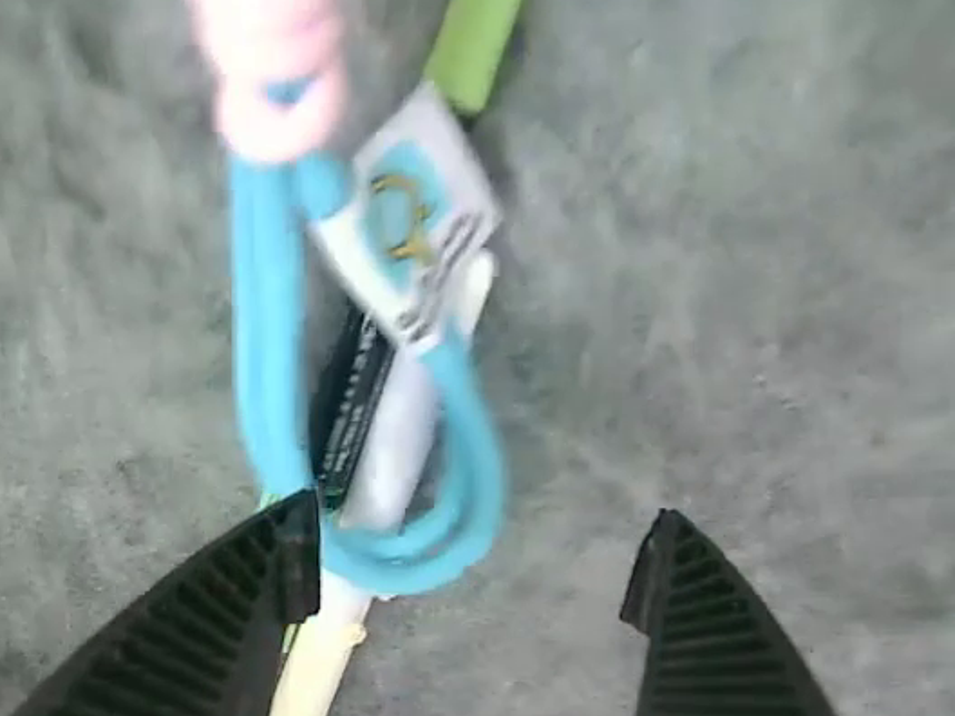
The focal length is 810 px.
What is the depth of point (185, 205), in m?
0.14
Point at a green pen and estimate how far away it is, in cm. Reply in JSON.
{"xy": [485, 13], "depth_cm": 12.3}
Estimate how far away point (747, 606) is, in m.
0.10
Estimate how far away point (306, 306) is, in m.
0.14
